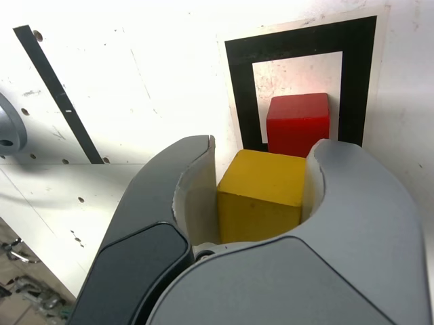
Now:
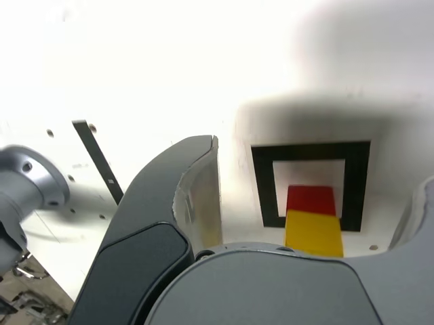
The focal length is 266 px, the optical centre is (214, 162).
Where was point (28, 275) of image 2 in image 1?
[23, 260]
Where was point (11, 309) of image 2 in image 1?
[5, 292]
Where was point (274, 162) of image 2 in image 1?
[254, 64]
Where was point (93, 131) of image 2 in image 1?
[39, 40]
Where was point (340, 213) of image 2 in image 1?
[336, 131]
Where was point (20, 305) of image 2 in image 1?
[16, 289]
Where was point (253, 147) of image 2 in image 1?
[227, 43]
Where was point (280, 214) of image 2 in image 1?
[263, 140]
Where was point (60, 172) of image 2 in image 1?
[13, 106]
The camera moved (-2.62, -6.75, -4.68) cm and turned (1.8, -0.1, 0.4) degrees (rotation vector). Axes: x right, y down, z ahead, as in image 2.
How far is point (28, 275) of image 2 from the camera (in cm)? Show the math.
In image 1: (23, 260)
Lens distortion: small
Corrected for the turn = (23, 260) rotated by (-1.8, 0.1, -0.4) degrees = (22, 271)
Shift in x = 22 - 28 = -6 px, too small to triangulate
Depth: about 241.4 cm
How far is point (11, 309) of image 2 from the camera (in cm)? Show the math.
In image 1: (5, 292)
Lens distortion: small
Corrected for the turn = (5, 292) rotated by (-1.8, 0.1, -0.4) degrees = (3, 304)
Shift in x = 3 - 11 = -8 px, too small to triangulate
Depth: about 205.2 cm
